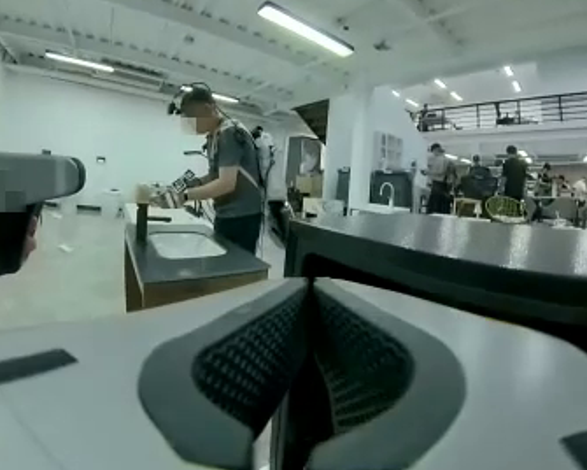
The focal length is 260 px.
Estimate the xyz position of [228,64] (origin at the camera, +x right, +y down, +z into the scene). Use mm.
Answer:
(-1204, -2870, 3858)

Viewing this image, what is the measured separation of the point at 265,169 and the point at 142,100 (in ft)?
16.88

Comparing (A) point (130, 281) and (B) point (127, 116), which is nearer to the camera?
(A) point (130, 281)

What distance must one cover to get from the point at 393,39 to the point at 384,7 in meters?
0.68

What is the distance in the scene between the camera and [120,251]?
3206mm

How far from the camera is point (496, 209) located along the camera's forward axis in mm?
2780

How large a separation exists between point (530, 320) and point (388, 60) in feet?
13.21

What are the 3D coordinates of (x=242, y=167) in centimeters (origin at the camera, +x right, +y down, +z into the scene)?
(-29.6, -37.4, 146.9)

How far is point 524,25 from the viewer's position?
5.214 ft

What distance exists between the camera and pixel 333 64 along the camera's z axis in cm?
342.3

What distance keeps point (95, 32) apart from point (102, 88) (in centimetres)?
188.8

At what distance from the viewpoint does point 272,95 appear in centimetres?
473.8

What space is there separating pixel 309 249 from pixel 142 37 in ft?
14.91

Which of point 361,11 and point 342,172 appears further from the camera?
point 342,172

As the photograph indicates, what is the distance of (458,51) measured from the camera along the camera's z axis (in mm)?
2316

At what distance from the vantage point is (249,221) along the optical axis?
1594 mm

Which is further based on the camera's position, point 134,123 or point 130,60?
point 134,123

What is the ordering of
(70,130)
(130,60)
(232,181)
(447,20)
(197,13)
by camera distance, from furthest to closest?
1. (70,130)
2. (130,60)
3. (197,13)
4. (447,20)
5. (232,181)

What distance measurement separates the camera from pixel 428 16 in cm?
179.4

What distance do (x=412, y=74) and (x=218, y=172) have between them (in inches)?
126.48

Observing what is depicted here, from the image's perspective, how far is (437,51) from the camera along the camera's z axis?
2.55 metres

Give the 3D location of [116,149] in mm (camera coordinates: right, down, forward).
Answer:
(-3834, -1566, 4937)

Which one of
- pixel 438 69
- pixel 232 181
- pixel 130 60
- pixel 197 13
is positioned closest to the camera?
pixel 232 181
